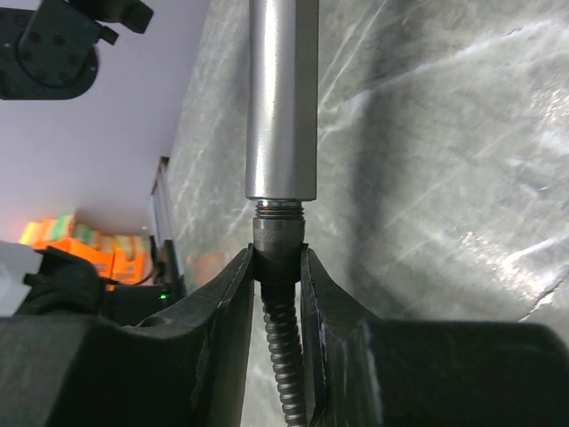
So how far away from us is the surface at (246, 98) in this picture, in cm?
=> 30.1 centimeters.
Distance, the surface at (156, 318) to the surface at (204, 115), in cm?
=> 37.0 centimeters.
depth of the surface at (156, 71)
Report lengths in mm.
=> 512 millimeters.
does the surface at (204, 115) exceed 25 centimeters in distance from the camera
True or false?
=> True.
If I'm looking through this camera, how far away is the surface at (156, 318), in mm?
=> 77 millimeters.
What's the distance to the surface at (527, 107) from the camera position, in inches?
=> 4.0 inches.
